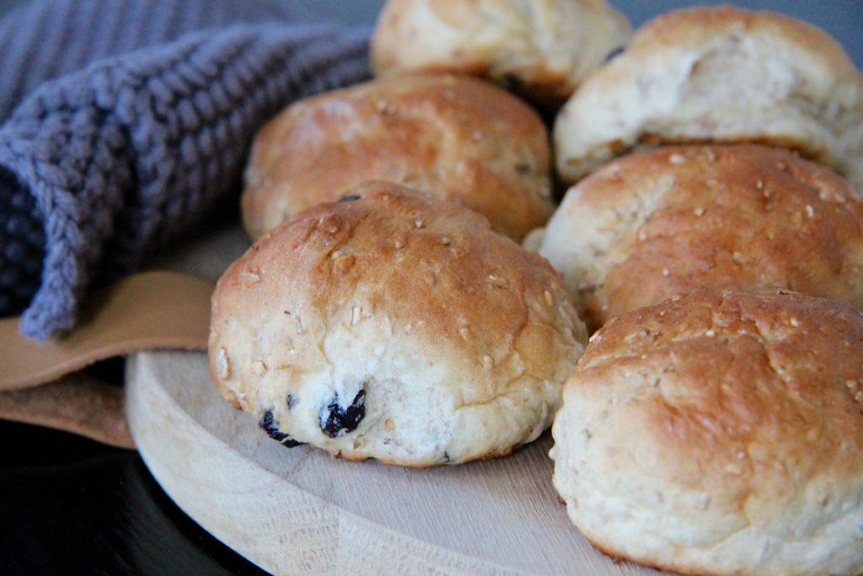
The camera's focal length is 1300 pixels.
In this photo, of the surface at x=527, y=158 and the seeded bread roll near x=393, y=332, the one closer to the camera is the seeded bread roll near x=393, y=332.
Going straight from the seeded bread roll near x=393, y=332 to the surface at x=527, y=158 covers 11.8 cm.
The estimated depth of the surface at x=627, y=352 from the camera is 29.4 cm.
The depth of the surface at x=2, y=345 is 36.7 cm.
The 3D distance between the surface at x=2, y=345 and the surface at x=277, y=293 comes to 9.7 cm.
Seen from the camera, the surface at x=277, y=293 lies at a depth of 31.9 cm.
